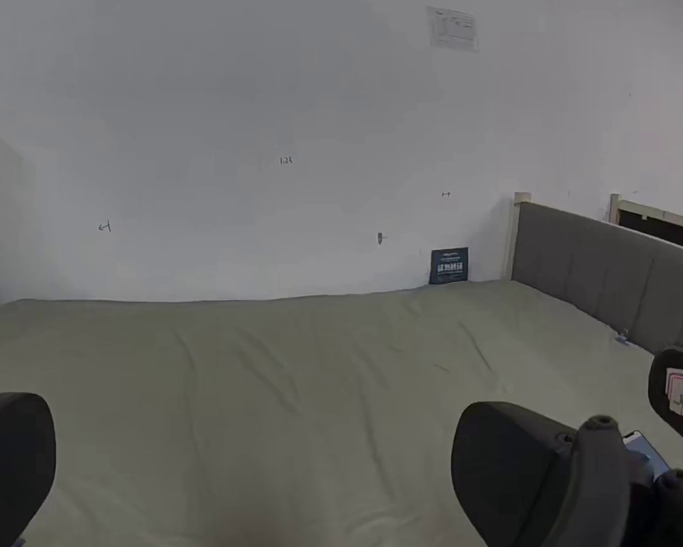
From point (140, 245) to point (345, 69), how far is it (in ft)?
3.050

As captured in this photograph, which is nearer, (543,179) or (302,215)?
(302,215)

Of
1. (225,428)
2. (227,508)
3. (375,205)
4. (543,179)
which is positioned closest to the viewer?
(227,508)

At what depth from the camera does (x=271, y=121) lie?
106.9 centimetres

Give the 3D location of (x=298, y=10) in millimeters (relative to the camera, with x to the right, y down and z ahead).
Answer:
(-101, -871, 969)

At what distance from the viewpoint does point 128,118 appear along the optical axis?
0.930 m

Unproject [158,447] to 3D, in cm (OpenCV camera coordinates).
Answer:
(-29.9, 31.5, 52.1)

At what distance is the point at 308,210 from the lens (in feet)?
3.918

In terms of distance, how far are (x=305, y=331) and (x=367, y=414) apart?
1.207 ft

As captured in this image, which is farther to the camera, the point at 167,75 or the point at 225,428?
the point at 167,75

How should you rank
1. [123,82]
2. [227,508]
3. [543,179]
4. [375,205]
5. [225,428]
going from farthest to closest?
1. [543,179]
2. [375,205]
3. [123,82]
4. [225,428]
5. [227,508]

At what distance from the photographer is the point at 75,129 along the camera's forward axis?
88.3 cm

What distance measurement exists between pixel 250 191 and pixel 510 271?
43.13 inches

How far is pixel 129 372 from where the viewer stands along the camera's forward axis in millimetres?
704

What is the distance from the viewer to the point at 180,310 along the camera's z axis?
105.1cm

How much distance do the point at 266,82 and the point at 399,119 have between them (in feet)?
1.578

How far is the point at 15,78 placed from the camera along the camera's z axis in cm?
74.1

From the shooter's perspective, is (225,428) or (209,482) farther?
(225,428)

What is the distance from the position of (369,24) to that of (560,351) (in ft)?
3.857

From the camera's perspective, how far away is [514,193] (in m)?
1.415

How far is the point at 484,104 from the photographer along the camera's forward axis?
4.119ft

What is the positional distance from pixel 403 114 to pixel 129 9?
1023mm

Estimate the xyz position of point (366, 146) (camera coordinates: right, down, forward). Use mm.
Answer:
(98, -432, 1181)
